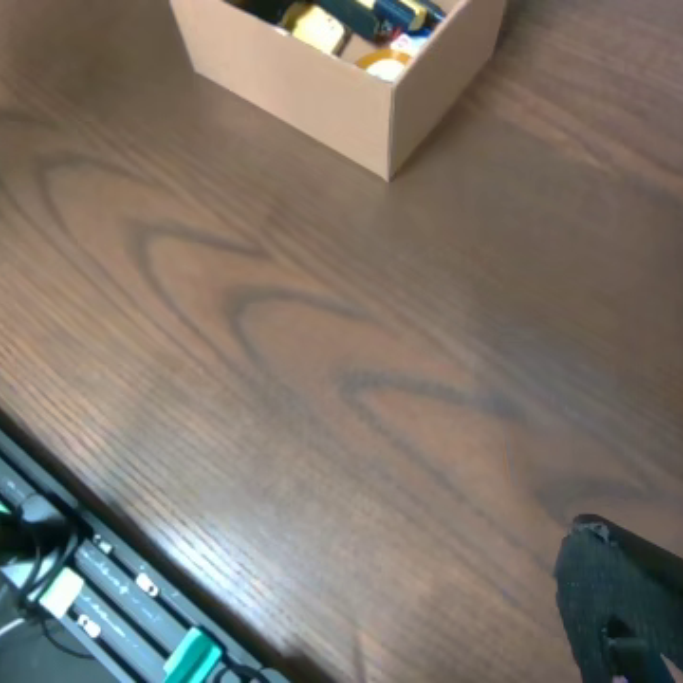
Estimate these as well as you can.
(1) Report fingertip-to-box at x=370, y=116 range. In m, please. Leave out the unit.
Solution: 0.351
